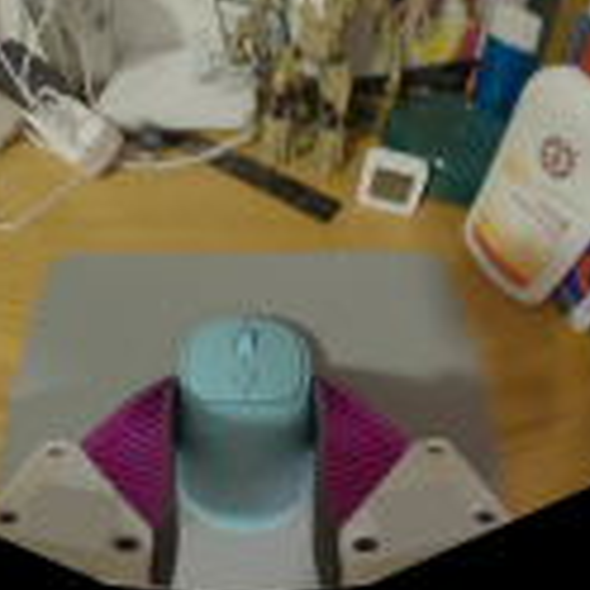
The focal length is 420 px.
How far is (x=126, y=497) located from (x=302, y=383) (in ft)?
0.243

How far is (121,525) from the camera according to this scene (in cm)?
7.5

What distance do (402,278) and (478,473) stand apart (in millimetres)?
131

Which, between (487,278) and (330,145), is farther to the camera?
(330,145)

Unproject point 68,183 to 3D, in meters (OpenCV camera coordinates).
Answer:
(-0.176, -0.083, 0.284)

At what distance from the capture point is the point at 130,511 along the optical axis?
0.264 feet

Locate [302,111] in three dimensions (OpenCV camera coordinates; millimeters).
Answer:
(8, -134, 288)

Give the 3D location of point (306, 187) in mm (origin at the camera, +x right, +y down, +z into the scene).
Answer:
(10, -77, 297)

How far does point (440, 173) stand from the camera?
0.914ft

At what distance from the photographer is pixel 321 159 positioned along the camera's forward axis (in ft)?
0.971

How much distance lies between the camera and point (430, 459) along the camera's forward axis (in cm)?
10.6

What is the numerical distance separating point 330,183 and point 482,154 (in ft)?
0.400

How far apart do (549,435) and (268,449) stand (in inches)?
7.03

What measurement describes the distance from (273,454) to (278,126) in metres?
0.230

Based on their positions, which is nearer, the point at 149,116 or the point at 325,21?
the point at 325,21

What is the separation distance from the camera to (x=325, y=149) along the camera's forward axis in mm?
290

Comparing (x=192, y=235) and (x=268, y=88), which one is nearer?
(x=192, y=235)

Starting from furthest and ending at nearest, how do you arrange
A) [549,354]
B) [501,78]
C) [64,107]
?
1. [501,78]
2. [64,107]
3. [549,354]

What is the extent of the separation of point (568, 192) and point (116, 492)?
23.0 centimetres

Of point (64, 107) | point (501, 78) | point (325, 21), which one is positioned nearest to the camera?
point (325, 21)

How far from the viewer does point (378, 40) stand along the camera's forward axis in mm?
321

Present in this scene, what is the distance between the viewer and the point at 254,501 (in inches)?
6.16

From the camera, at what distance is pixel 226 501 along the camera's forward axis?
15.5cm
